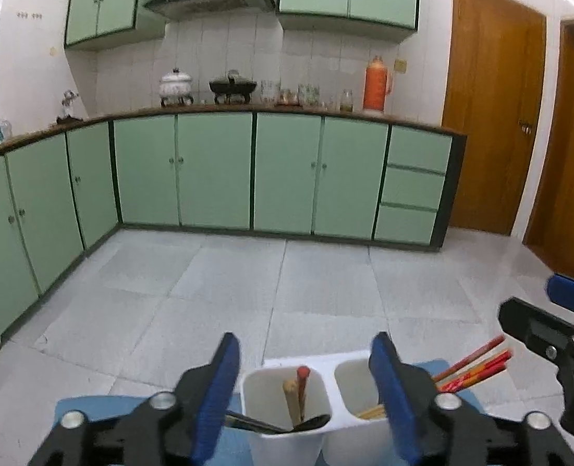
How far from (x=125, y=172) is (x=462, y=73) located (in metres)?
2.44

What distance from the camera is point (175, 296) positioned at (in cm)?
137.9

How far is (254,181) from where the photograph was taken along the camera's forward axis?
1.83m

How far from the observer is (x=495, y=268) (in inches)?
70.09

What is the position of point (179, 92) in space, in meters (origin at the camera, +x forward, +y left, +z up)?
(1.845, 0.694, 0.912)

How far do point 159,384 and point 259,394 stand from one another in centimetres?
85.5

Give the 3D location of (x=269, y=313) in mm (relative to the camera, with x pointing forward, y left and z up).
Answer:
(1323, 77, -336)

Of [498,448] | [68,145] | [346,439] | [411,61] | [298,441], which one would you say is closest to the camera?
[498,448]

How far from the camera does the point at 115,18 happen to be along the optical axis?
1527mm

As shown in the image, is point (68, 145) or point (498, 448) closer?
point (498, 448)

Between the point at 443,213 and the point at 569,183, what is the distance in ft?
4.35

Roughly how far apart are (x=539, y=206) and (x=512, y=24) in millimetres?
1534

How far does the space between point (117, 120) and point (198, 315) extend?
53.20 inches

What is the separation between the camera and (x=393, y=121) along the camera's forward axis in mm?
1606

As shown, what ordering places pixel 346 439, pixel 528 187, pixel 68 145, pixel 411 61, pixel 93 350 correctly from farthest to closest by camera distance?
pixel 528 187 > pixel 411 61 > pixel 68 145 > pixel 93 350 > pixel 346 439

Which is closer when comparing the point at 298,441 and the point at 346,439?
the point at 298,441

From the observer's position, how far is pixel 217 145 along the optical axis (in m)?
1.76

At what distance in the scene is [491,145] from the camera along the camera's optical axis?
208.3 cm

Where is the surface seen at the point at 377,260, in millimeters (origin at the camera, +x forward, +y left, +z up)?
(1798, -523, -154)

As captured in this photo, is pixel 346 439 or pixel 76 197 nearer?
pixel 346 439

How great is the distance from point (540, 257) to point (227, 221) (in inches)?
95.08

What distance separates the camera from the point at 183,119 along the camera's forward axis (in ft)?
5.62

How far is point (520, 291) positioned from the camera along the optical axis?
5.041 ft
